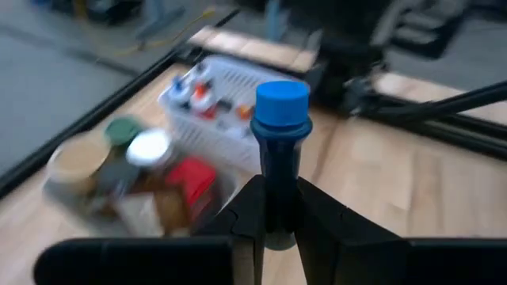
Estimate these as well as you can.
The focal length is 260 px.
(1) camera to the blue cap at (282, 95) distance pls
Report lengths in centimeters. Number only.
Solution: 7.6
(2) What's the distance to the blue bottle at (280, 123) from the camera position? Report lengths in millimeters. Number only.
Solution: 78
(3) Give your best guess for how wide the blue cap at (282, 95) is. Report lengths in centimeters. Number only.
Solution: 1.6
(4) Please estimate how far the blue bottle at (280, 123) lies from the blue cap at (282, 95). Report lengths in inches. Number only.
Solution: 0.3
